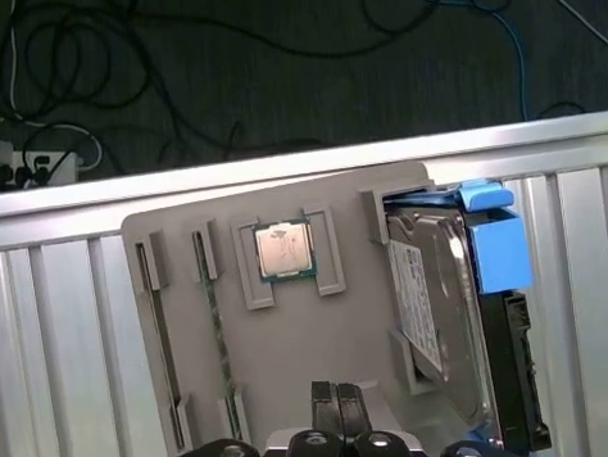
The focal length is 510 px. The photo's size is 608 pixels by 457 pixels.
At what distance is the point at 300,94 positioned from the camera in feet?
3.802

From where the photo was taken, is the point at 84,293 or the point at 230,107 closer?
the point at 84,293

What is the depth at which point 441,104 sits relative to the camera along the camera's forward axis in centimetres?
117.9

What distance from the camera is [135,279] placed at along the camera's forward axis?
0.313m

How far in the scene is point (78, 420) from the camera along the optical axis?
34.5cm

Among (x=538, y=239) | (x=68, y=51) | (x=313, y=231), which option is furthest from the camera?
(x=68, y=51)

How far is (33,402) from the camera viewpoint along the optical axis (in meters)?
0.343

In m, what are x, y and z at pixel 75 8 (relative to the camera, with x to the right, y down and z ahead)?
(-0.524, -0.503, 1.131)

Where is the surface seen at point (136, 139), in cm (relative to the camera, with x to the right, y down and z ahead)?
(-38.2, -20.4, 114.8)

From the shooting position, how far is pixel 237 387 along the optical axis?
0.340 m

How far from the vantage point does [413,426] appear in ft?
1.141

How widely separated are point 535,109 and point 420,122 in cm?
28.1

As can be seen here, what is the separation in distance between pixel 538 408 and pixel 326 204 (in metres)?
0.173

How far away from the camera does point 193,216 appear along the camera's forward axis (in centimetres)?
33.4

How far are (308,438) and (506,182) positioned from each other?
0.282m

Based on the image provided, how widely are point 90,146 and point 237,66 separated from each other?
15.12 inches

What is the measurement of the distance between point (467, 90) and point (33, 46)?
3.305ft

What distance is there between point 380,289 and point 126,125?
966 millimetres

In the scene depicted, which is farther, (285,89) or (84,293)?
(285,89)

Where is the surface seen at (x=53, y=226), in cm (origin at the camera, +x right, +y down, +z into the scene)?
(-16.9, -0.1, 33.9)

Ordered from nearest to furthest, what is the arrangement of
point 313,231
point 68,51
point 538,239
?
point 313,231, point 538,239, point 68,51

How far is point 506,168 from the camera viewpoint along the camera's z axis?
35.1cm

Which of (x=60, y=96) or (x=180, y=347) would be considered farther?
(x=60, y=96)
